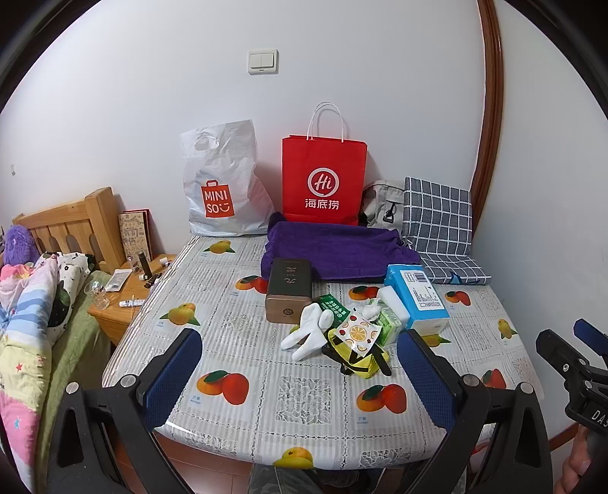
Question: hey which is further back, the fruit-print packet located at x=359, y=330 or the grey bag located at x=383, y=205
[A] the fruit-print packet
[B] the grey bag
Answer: B

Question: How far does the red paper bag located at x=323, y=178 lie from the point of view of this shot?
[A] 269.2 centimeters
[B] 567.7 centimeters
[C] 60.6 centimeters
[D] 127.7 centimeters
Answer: C

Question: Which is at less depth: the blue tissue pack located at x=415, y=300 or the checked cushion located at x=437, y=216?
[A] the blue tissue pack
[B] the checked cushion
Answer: A

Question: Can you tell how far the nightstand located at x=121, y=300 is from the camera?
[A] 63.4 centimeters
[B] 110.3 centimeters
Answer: A

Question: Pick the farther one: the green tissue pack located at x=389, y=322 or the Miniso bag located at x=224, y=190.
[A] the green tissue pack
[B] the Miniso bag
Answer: B

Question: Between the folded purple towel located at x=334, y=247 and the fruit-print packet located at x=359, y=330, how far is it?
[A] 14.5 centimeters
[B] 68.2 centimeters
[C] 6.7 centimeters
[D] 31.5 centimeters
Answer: D

